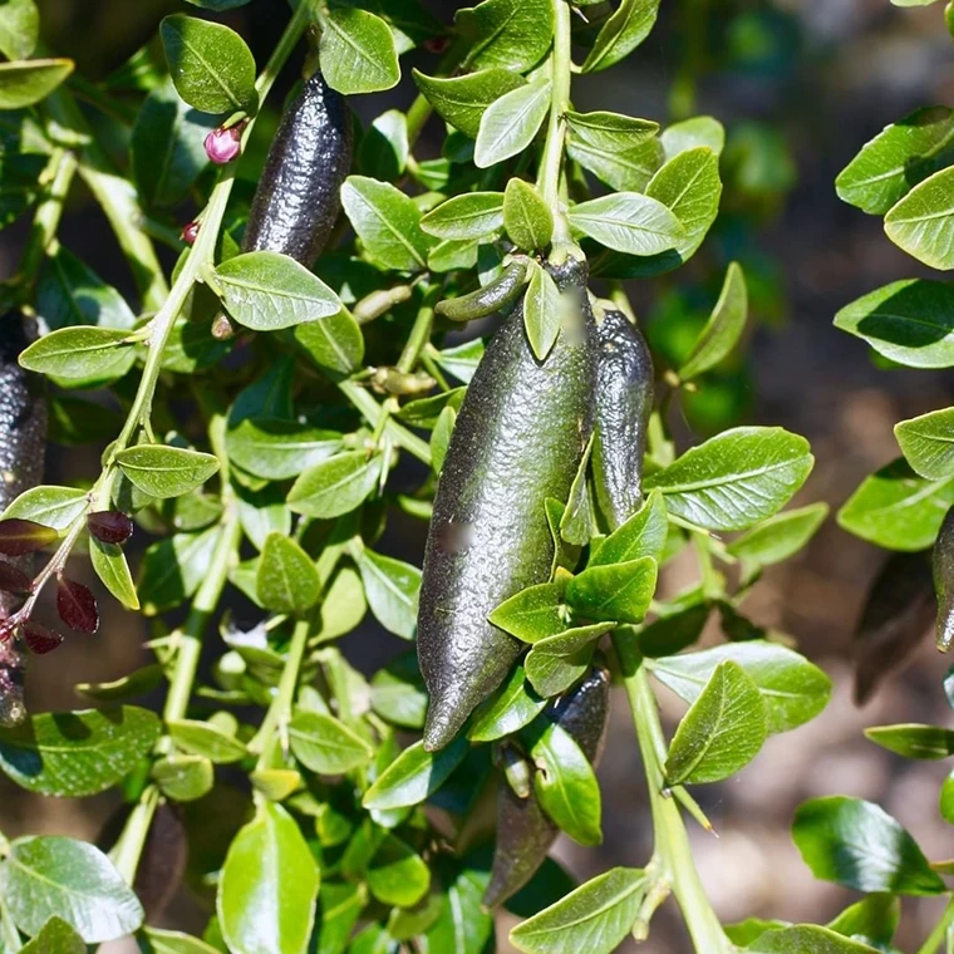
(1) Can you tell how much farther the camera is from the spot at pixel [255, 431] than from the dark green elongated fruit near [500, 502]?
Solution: around 0.049m
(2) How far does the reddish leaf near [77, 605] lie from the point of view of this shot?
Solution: around 0.258m
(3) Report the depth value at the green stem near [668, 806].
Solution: around 0.279m
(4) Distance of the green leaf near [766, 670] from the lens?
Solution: around 0.293m
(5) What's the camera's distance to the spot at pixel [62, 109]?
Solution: around 0.323m
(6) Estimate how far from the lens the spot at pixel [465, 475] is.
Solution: around 0.253m
